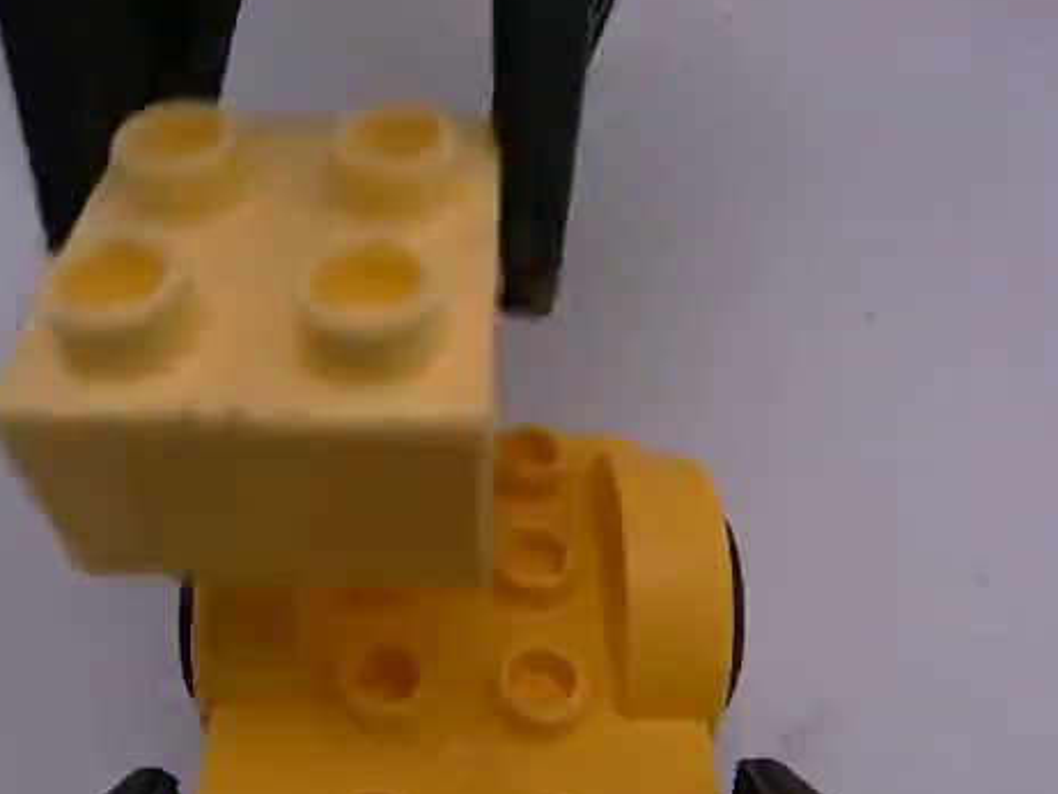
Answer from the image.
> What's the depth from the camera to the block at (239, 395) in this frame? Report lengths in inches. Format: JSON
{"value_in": 2.2}
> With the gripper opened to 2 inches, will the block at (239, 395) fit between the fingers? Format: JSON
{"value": true}
